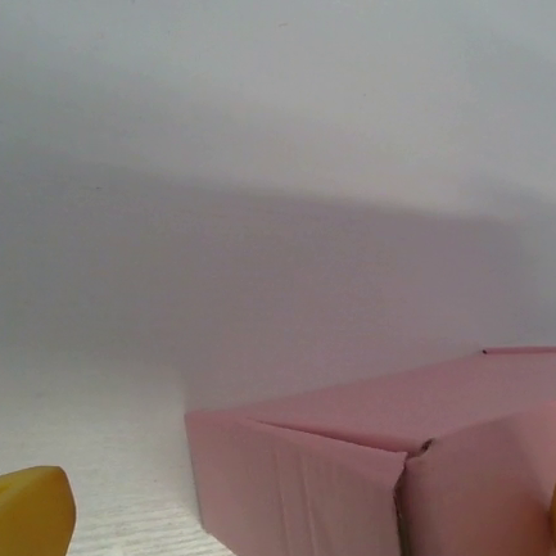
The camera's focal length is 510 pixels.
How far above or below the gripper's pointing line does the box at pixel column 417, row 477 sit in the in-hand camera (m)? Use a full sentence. In the tool frame, the up-or-down offset from the tool line to the box at pixel column 417, row 477 is 0.015 m up.
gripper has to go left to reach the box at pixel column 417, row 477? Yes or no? No
